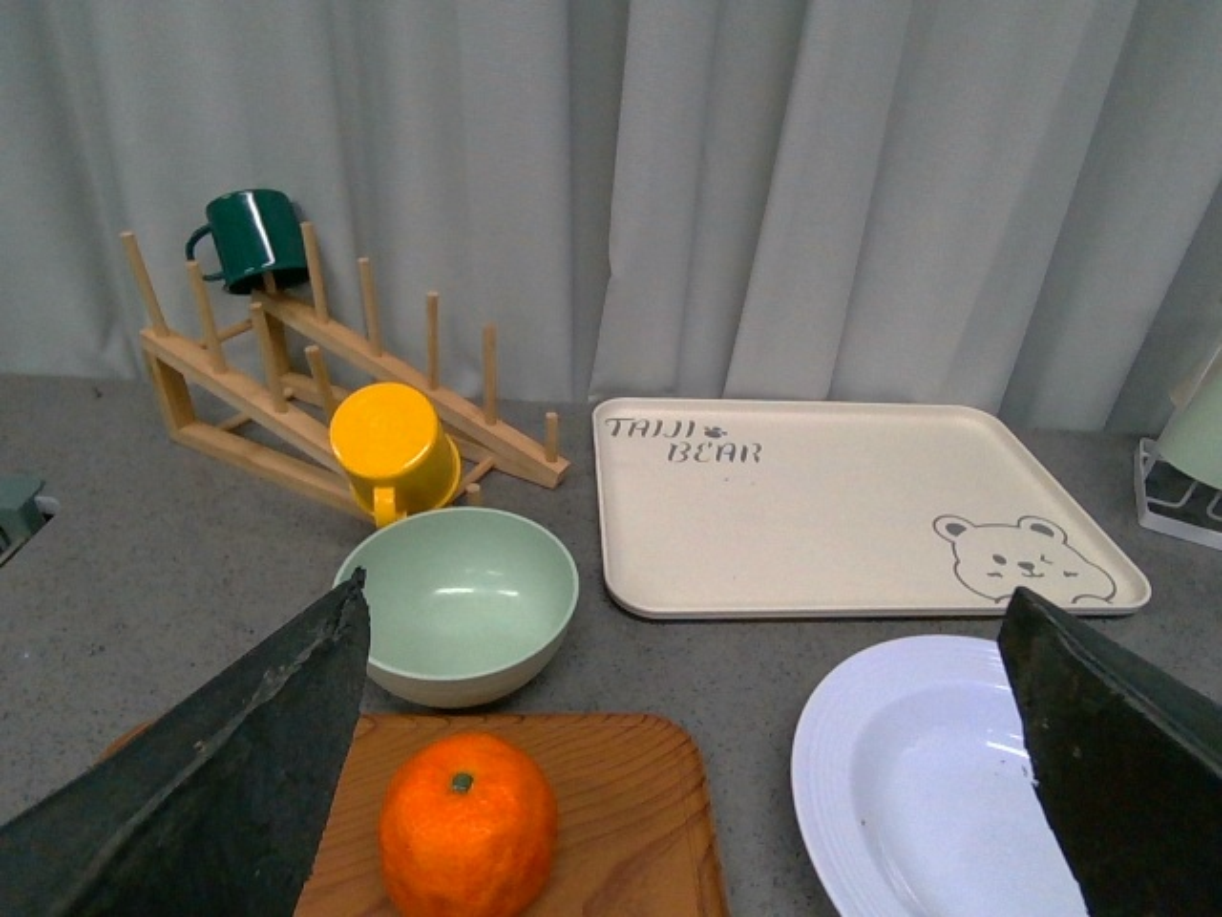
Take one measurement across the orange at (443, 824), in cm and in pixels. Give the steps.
Actual size ≈ 7.0 cm
Edges: (380, 824), (556, 824)
Size in the image = 556 − 380 = 176 px
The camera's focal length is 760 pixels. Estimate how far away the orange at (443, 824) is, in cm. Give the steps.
Distance from the camera = focal length × actual size / size in the image = 760 × 7.0 / 176 = 30.2 cm
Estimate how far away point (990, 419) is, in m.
0.732
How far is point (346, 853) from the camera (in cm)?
34.7
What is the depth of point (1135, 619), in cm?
52.9
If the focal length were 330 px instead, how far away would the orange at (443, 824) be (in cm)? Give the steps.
Distance from the camera = focal length × actual size / size in the image = 330 × 7.0 / 176 = 13.1 cm
